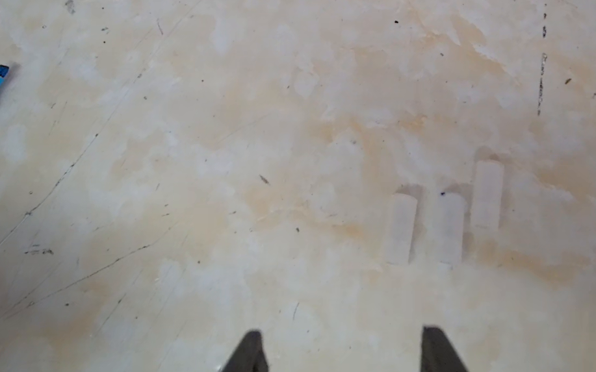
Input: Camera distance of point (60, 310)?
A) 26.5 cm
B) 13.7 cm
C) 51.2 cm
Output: A
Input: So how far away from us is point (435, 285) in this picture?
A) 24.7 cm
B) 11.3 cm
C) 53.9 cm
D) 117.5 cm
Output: A
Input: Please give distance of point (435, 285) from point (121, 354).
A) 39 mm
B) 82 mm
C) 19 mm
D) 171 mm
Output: D
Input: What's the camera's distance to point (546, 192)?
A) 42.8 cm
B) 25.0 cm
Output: B
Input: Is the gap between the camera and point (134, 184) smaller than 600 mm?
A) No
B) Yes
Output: B
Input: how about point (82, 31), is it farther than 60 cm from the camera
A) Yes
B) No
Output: B
